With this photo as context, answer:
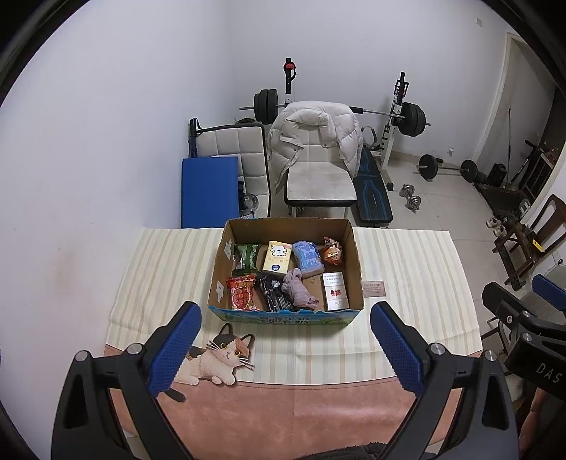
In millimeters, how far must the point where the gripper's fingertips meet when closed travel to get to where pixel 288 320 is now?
366

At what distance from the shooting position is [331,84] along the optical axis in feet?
5.304

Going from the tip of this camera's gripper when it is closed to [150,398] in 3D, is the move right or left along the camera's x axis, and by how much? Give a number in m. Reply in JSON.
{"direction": "left", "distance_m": 0.043}

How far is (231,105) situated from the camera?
1568mm

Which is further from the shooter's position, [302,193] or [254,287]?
[302,193]

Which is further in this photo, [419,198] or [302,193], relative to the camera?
[419,198]

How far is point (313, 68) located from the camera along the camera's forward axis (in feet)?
4.932

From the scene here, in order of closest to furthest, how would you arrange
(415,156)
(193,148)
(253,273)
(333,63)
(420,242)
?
(253,273) < (420,242) < (193,148) < (333,63) < (415,156)

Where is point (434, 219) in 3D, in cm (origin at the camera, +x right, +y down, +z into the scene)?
(139.0, -19.0, 165.5)

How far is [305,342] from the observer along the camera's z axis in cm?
48.5

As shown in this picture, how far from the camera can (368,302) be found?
0.539m

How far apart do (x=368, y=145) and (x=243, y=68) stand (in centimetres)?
148.1

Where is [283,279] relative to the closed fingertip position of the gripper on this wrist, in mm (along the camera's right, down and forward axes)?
(-3, 66, 418)

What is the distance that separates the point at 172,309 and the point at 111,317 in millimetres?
249

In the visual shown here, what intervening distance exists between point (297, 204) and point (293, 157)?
0.371 meters

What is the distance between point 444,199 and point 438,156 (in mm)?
711

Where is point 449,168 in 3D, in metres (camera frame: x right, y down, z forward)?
(2.151, -0.928, 2.118)

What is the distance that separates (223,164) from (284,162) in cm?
50.5

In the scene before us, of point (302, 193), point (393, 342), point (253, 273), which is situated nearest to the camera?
point (393, 342)

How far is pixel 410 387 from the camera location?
0.201ft

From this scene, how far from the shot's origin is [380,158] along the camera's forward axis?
2.029 meters

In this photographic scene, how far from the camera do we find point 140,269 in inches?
24.18

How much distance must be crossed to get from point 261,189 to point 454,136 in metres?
2.456

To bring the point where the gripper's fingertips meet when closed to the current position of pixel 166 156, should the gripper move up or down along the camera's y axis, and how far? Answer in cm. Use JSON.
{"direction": "up", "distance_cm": 40.8}

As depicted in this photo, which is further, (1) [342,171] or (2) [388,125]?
(2) [388,125]

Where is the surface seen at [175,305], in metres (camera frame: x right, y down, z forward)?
(-0.312, 0.187, 0.544)

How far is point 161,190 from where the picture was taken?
813 mm
